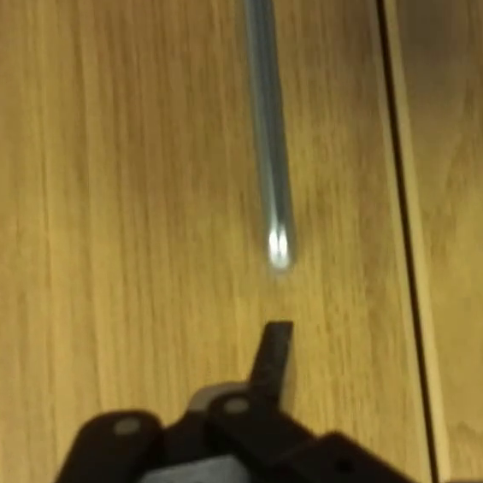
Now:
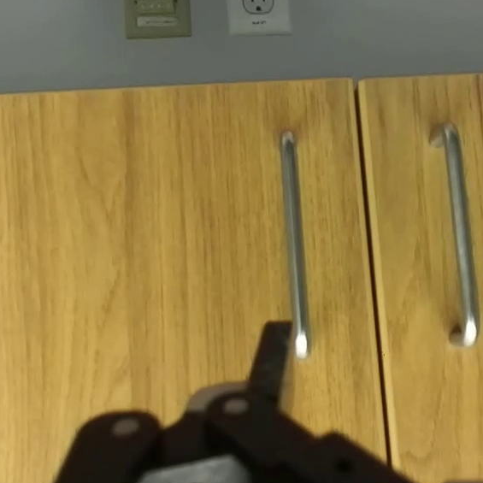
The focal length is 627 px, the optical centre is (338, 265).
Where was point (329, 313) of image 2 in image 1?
[326, 201]
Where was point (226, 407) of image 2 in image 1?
on the gripper
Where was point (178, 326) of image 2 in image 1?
[72, 224]
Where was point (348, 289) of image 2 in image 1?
[356, 161]
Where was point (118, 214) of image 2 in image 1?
out of view
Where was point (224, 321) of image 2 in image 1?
[151, 216]
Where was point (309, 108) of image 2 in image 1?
out of view
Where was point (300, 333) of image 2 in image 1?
[277, 227]
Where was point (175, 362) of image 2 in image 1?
[69, 284]
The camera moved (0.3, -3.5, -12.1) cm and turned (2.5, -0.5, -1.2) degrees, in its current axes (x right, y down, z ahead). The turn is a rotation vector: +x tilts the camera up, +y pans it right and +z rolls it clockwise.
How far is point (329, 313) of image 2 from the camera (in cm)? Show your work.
In image 1: (326, 201)
Lens distortion: small
With the camera's turn undone = (326, 201) rotated by (-2.5, 0.5, 1.2) degrees = (333, 228)
Parallax in y = 228 - 313 = -85 px
Pixels from centre = 228 - 265 = -37 px
Depth = (focal length · move down - pixels from centre · move ahead) / parallax = (627 · (-3.5) - (-37) · (-12.1)) / (-85) = (-2194.5 - 447.7) / (-85) = -2642.2 / (-85) = 31.1 cm
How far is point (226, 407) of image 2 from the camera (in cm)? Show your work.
In image 1: it moves with the camera, so can't triangulate
Depth by eye ≈ 11.4 cm
